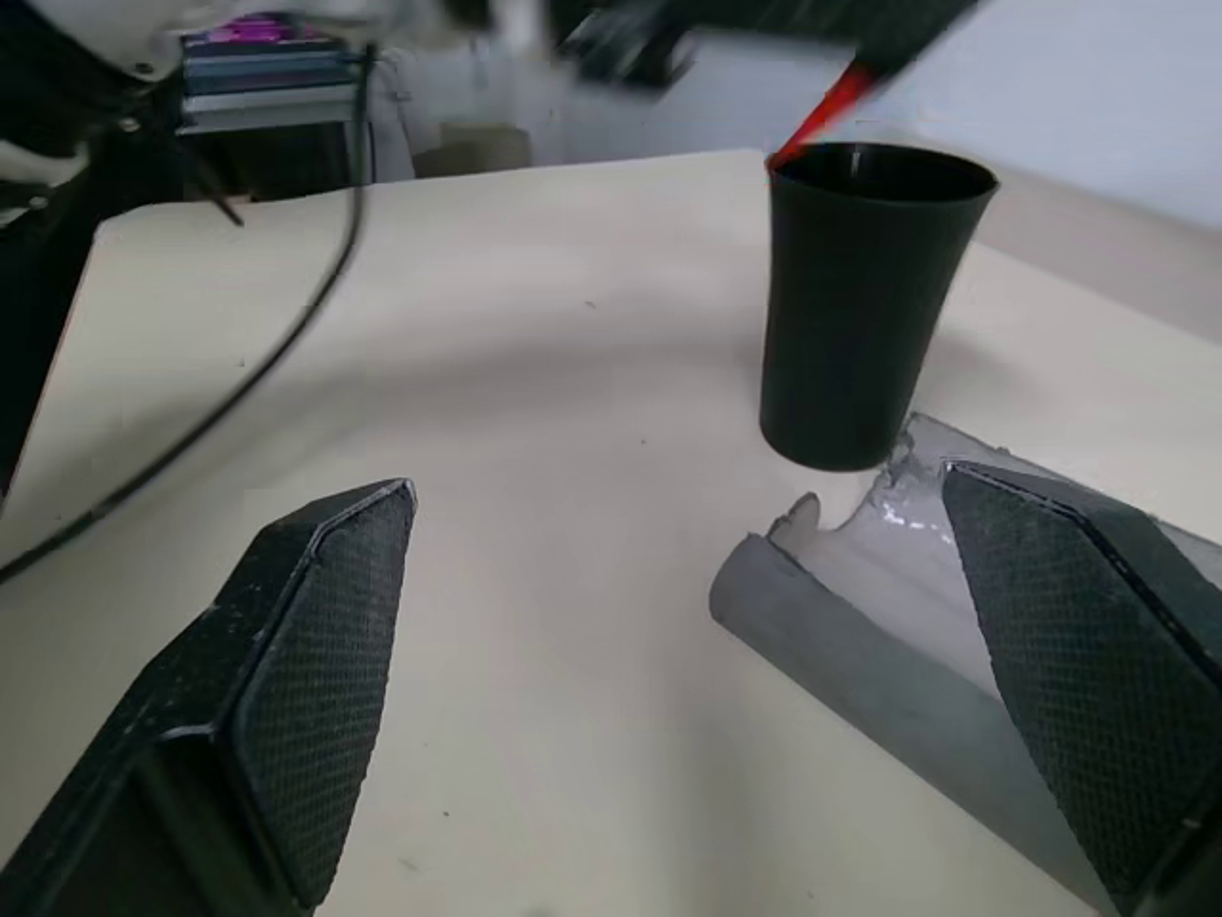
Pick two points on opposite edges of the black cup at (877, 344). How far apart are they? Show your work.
True span ≈ 12.8 cm
Endpoints: (873, 465), (885, 146)
Apparent span = √((885 - 873)² + (465 - 146)²) = 319 px
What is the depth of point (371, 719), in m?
0.08
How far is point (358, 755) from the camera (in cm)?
7.7
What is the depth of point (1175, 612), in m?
0.06
